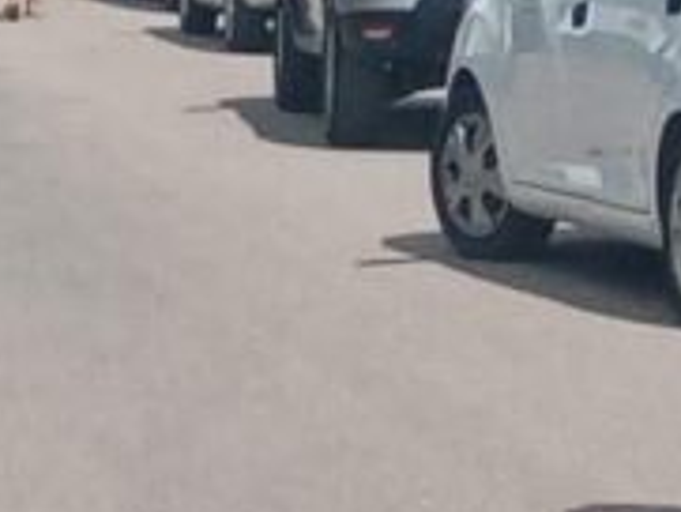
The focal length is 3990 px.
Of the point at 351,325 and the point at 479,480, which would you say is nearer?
the point at 479,480

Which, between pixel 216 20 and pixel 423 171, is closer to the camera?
pixel 423 171

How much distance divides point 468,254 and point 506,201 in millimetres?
423

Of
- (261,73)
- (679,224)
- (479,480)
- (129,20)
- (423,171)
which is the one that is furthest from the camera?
(129,20)

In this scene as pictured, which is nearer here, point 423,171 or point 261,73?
point 423,171

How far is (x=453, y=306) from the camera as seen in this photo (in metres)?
13.0

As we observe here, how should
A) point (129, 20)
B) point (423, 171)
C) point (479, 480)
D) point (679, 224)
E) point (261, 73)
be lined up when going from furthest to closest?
point (129, 20) → point (261, 73) → point (423, 171) → point (679, 224) → point (479, 480)

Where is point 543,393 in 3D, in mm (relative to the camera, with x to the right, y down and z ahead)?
(564, 382, 11216)

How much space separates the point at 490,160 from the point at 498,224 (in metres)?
0.22

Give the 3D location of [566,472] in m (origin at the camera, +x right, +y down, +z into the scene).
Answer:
(0.56, 0.54, 9.97)

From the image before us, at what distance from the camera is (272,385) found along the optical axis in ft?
37.4

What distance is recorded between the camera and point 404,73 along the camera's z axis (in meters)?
17.9

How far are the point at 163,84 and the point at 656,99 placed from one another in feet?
33.0

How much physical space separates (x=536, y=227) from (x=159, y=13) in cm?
1489

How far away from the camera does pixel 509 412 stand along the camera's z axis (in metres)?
10.9

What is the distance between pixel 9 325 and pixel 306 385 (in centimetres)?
166

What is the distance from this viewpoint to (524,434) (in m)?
10.5

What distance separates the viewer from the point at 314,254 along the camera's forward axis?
14.4 m

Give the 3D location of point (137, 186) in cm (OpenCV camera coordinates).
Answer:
(-85, -29, 1681)

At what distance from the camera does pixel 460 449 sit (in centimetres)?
1033

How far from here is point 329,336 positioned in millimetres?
12344

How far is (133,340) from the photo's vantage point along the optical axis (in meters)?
12.3

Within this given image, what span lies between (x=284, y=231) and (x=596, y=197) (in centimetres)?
239
